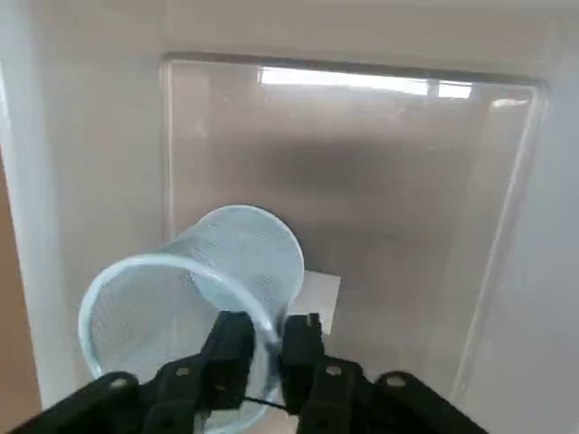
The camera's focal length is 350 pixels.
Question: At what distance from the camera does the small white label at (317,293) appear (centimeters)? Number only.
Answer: 23.5

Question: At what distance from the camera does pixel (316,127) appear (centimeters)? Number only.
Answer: 20.6

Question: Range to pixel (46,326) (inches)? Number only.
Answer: 6.2

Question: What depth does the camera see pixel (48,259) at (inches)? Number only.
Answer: 6.0

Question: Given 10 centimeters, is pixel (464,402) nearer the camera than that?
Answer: no

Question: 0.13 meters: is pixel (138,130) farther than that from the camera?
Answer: yes

